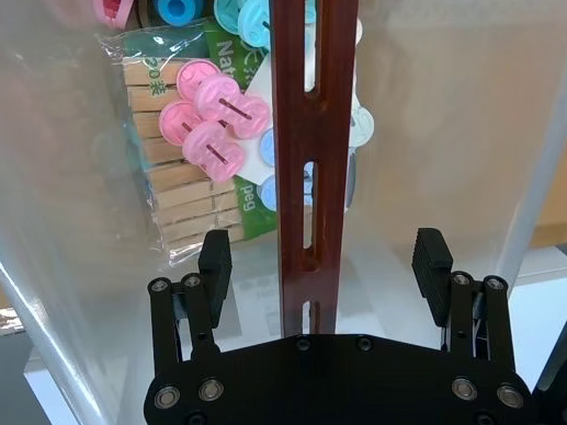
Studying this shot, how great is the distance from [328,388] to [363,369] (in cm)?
1.1

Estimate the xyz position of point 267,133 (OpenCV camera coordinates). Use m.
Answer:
(-0.009, -0.046, 0.247)

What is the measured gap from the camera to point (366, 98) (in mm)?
286

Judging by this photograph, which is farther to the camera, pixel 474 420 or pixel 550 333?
pixel 550 333

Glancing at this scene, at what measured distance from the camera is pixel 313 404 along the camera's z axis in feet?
0.350

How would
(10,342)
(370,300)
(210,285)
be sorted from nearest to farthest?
(210,285), (370,300), (10,342)

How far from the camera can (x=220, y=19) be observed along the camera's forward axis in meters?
0.212

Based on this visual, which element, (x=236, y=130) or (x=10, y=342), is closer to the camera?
(x=236, y=130)

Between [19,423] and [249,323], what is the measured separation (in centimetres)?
125.7

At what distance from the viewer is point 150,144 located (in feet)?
0.785

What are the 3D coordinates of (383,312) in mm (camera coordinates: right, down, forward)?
(64, 64, 275)

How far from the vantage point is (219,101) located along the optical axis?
0.213 metres

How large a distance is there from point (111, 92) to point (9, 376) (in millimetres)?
1131

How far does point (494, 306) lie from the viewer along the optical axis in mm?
143

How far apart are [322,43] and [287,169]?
32 millimetres

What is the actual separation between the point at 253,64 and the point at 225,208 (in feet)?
0.304

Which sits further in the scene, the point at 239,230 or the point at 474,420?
the point at 239,230

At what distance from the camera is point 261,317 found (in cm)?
26.1

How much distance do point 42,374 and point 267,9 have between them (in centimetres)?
31.2

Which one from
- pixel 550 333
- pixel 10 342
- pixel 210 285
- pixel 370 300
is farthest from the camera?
pixel 10 342

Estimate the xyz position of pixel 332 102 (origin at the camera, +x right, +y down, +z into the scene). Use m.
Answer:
(0.012, -0.026, 0.099)

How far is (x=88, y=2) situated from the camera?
0.675 ft

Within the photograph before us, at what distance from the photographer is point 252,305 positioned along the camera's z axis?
269 mm
